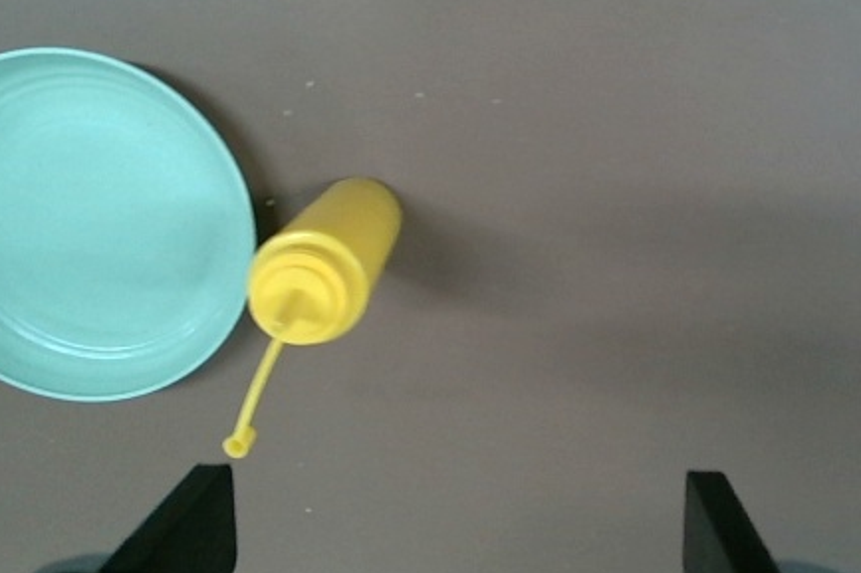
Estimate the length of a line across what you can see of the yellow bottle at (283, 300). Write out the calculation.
Actual size ~ 4.0 cm
Edges: (251, 273), (329, 340)
Size in the image = sqrt((329 - 251)**2 + (340 - 273)**2) = 103 px
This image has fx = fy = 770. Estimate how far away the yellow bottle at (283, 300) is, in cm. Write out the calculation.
Depth = focal length * actual size / size in the image = 770 * 4.0 / 103 = 29.9 cm
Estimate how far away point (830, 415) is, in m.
0.477
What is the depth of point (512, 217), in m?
0.444
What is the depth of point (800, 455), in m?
0.482
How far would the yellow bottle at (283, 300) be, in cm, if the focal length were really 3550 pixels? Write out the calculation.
Depth = focal length * actual size / size in the image = 3550 * 4.0 / 103 = 137.9 cm
